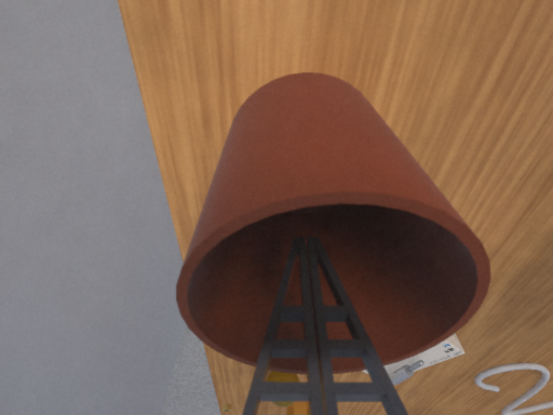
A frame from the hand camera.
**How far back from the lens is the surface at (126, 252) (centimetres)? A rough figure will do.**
75 cm

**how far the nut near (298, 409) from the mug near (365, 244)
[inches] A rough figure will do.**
14 in

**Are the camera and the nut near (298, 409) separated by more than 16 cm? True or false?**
True

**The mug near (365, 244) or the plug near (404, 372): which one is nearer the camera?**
The mug

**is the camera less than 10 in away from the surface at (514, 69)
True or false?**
True

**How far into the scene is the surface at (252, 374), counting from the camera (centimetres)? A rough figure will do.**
35 cm

